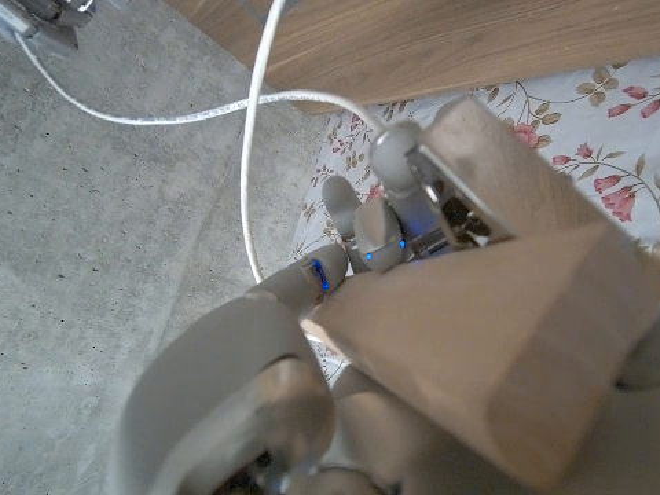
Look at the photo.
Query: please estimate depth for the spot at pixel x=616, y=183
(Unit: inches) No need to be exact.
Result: approximately 13 in
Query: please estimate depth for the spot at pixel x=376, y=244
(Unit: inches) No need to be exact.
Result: approximately 4 in
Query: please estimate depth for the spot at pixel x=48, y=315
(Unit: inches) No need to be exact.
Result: approximately 28 in
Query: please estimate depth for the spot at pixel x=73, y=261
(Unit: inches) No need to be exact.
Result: approximately 28 in
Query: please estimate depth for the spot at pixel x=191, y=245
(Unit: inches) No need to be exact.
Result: approximately 33 in
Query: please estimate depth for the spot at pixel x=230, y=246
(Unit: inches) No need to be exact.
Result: approximately 35 in
